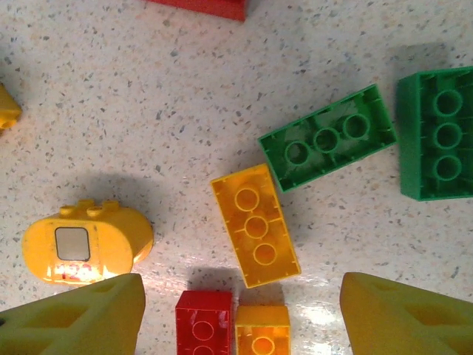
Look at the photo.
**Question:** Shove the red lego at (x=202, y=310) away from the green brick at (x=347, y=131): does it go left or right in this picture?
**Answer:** left

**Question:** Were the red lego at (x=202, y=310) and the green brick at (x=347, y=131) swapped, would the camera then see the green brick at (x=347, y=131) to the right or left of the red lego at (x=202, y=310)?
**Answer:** left

